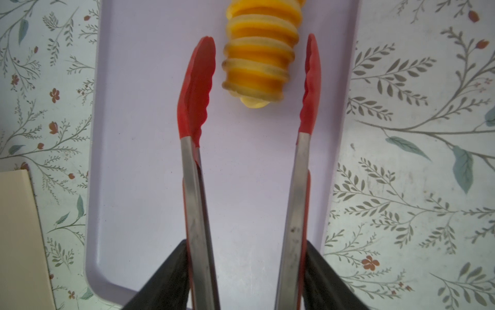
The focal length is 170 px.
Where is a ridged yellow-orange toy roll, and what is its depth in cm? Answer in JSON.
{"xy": [259, 59], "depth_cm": 12.8}
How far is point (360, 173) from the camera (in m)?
0.17
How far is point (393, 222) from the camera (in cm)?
16.5
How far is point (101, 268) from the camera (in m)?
0.22
